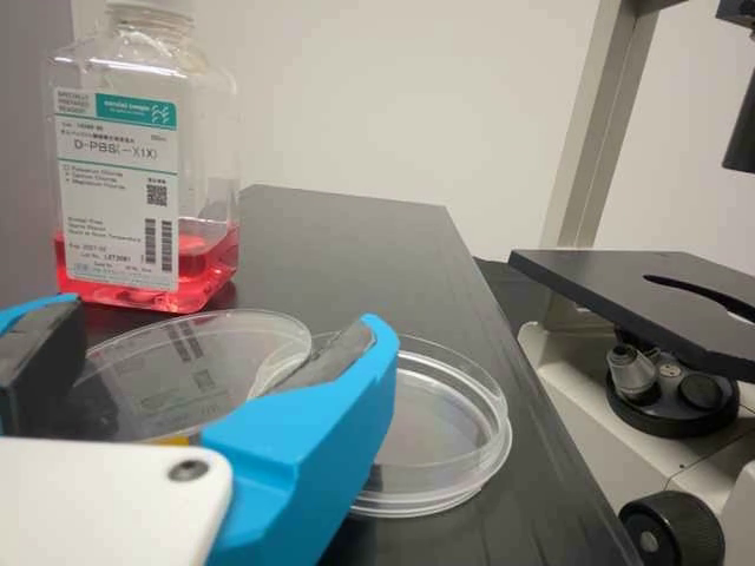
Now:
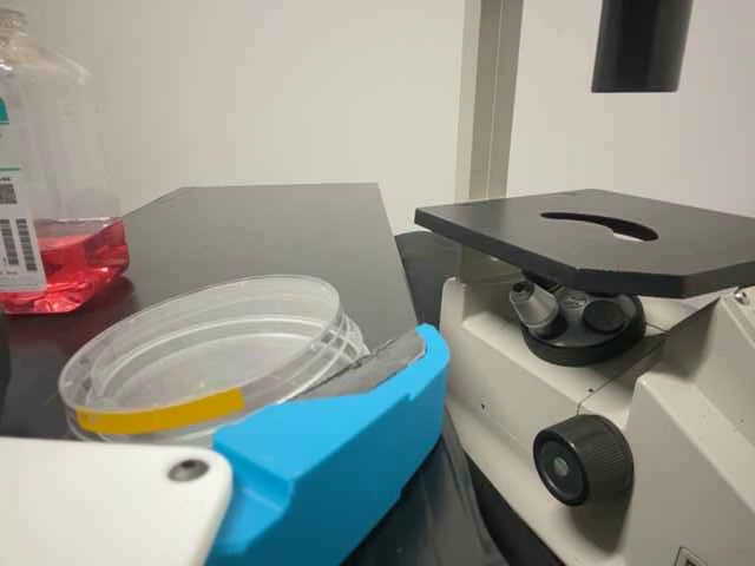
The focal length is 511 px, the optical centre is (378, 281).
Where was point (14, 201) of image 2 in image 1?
[164, 203]
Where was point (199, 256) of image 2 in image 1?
[295, 266]
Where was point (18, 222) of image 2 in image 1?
[163, 223]
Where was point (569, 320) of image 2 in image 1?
[663, 389]
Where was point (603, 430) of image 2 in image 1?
[697, 512]
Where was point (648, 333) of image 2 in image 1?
[741, 414]
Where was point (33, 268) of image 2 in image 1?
[168, 268]
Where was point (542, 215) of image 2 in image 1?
[645, 277]
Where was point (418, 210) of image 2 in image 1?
[514, 252]
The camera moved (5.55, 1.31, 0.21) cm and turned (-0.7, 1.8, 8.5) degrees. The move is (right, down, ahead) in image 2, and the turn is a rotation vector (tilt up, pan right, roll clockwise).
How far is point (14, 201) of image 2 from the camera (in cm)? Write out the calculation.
Same point in image 1: (164, 203)
Lens distortion: small
Without the rotation = (164, 203) rotated by (0.7, -1.8, -8.5) degrees = (135, 230)
Disparity in x = 135 - 14 = 121 px
Pixels from centre = 135 - 378 = -243 px
Depth = (focal length × move right - pixels from centre × move ahead) / disparity = (511 × 5.55 - (-243) × 0.21) / 121 = (2836.05 - (-51.03)) / 121 = 2887.08 / 121 = 23.9 cm
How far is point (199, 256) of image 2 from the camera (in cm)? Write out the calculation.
Same point in image 1: (295, 266)
Lens distortion: small
Without the rotation = (295, 266) rotated by (0.7, -1.8, -8.5) degrees = (277, 273)
Disparity in x = 277 - 199 = 78 px
Pixels from centre = 277 - 378 = -101 px
Depth = (focal length × move right - pixels from centre × move ahead) / disparity = (511 × 5.55 - (-101) × 0.21) / 78 = (2836.05 - (-21.21)) / 78 = 2857.26 / 78 = 36.6 cm
